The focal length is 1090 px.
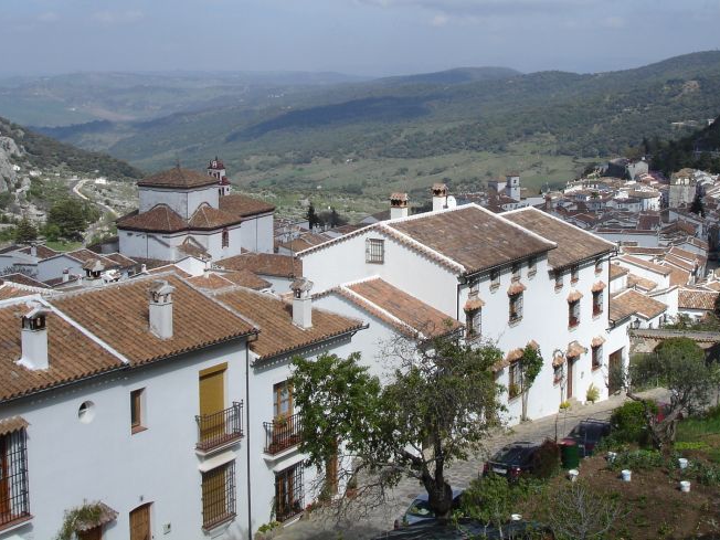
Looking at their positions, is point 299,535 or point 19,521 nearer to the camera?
point 19,521

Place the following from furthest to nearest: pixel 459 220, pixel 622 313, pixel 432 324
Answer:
pixel 622 313, pixel 459 220, pixel 432 324

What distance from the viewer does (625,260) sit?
175 ft

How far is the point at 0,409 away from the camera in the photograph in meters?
16.1

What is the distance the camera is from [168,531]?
19029mm

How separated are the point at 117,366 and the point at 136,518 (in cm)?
282

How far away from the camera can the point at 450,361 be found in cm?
1909

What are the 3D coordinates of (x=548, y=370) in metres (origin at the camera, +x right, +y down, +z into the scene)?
(5.50, 2.94, 31.81)

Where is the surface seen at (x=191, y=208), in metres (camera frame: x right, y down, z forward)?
(-8.45, -3.10, 55.33)

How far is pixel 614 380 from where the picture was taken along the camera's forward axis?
1266 inches

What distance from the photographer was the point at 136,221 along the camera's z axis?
54425mm

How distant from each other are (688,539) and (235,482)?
326 inches

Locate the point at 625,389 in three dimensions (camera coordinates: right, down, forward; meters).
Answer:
(7.87, 3.54, 32.19)

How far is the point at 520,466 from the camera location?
2298cm

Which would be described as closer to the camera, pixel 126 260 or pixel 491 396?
pixel 491 396

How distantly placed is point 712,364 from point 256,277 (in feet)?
60.9

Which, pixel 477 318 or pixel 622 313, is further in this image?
pixel 622 313

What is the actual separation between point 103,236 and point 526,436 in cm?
5532

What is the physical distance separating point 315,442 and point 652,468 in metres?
6.64

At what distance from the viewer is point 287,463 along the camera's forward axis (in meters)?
21.3

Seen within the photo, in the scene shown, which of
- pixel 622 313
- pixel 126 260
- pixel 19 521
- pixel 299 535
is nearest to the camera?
pixel 19 521

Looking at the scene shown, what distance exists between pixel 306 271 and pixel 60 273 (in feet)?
67.6

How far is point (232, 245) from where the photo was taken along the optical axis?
5610cm
